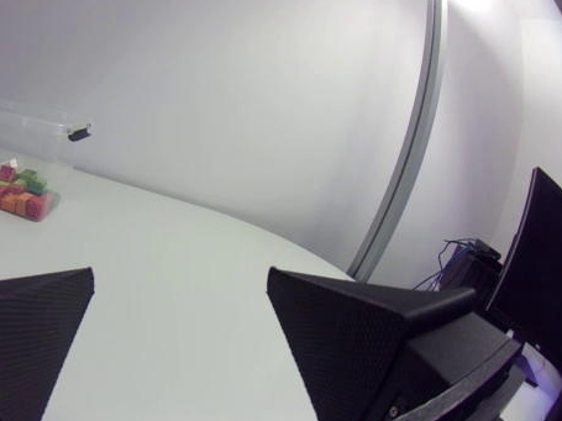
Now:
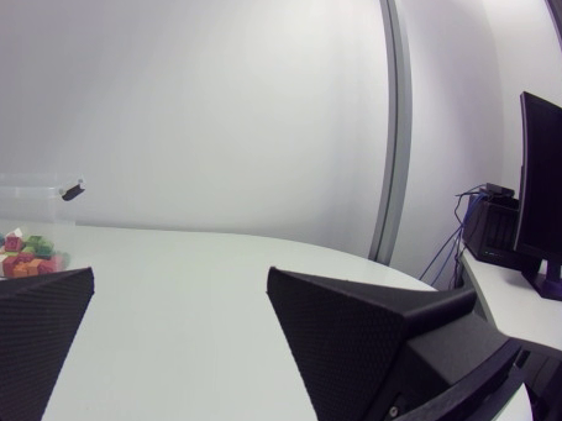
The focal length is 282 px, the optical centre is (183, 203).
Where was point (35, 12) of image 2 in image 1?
out of view
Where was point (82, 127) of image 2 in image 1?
[101, 73]
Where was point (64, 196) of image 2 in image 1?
[70, 136]
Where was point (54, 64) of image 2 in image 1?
[89, 6]
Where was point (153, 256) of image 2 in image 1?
[142, 216]
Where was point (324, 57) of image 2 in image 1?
[356, 70]
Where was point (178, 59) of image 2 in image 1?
[214, 31]
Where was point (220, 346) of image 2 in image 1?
[190, 320]
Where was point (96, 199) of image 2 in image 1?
[98, 144]
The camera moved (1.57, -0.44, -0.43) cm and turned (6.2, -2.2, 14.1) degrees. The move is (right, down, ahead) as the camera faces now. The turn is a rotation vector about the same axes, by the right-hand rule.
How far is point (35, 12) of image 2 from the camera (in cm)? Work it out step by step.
In image 1: out of view, so can't triangulate
Depth by eye ≈ 66.1 cm
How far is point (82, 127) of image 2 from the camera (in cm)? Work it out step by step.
In image 1: (101, 73)
Lens distortion: too large to triangulate
Depth by eye ≈ 75.7 cm
